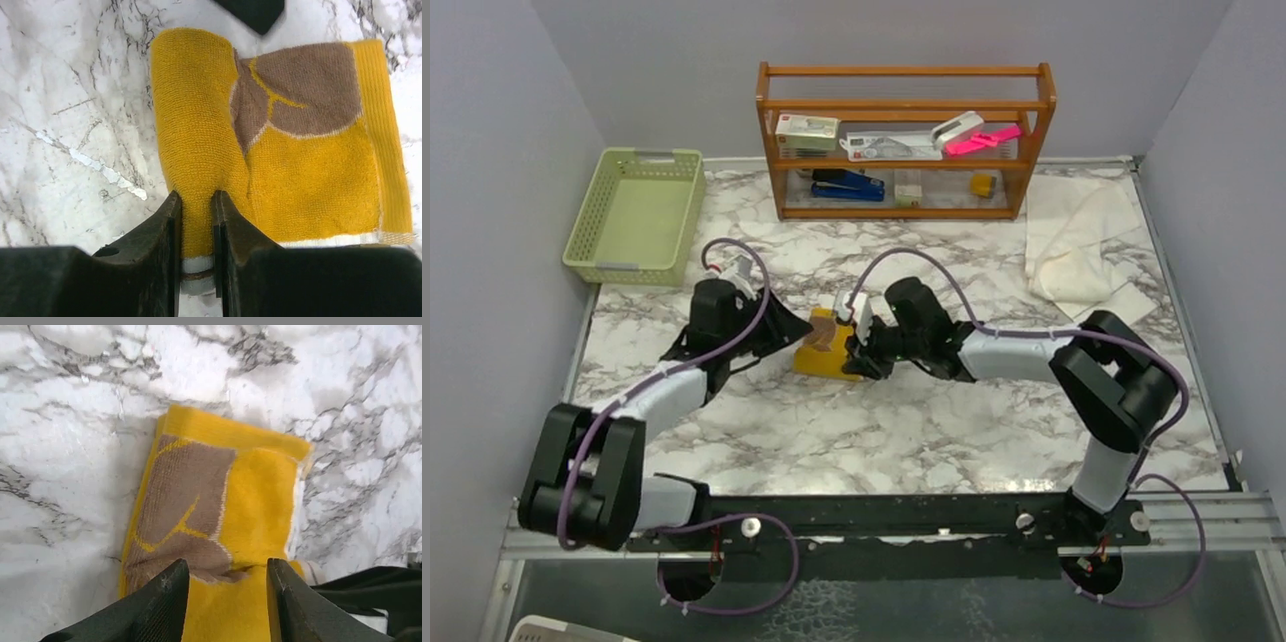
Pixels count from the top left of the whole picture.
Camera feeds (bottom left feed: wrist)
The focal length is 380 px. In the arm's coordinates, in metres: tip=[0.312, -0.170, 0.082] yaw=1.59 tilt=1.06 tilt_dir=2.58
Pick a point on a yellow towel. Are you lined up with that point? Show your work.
Yellow towel: pixel (256, 497)
Where the gripper would land if it went straight down: (150, 552)
Error right in the image ≈ 0.075 m
Error up in the image ≈ 0.028 m
Image right, in the arm's axes = (cos(yaw), sin(yaw)) = (cos(1.59), sin(1.59)) = (-0.019, 1.000)
Image up, in the arm's axes = (-sin(yaw), cos(yaw)) = (-1.000, -0.019)
Move = error right × image right + error up × image up = 0.075 × (-0.019, 1.000) + 0.028 × (-1.000, -0.019) = (-0.029, 0.074) m
New position = tip + move = (0.312, -0.170) + (-0.029, 0.074) = (0.283, -0.096) m
Distance to move = √((-0.029)² + 0.074²) = 0.079 m
Lined up (within 0.02 m)? 0.079 ≥ 0.02, so no
